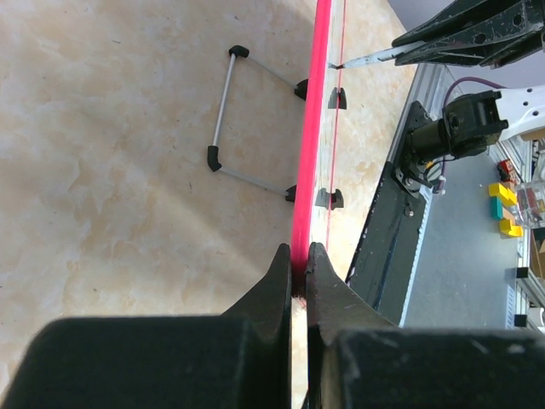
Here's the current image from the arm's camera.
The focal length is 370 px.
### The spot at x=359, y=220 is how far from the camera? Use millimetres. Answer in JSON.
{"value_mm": 510}

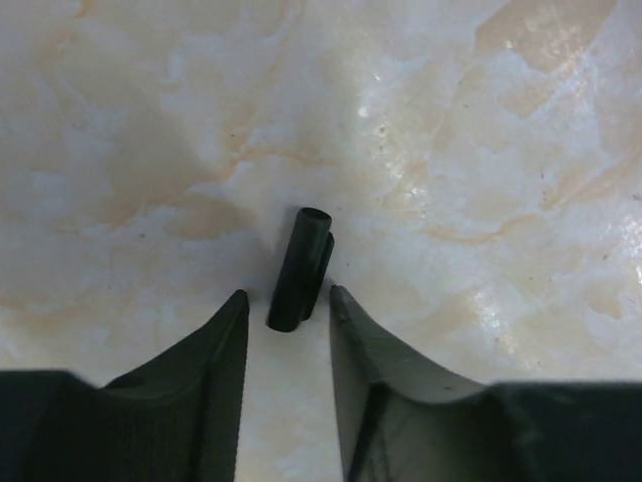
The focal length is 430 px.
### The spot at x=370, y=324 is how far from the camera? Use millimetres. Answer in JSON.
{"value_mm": 106}

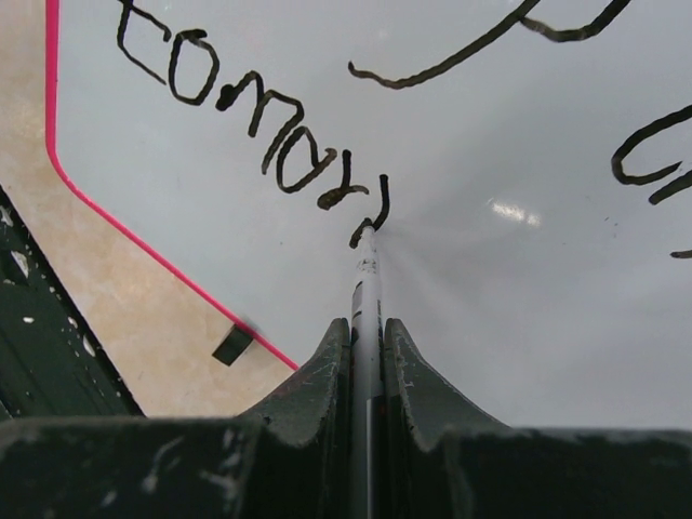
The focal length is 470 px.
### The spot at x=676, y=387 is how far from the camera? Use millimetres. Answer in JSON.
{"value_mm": 167}

